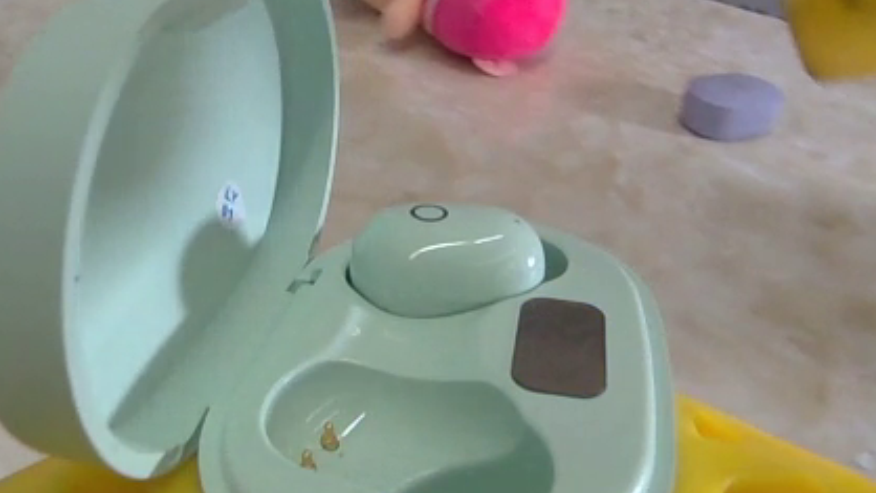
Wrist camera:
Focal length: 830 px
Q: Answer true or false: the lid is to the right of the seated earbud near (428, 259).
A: false
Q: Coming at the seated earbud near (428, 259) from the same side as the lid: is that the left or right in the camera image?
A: left
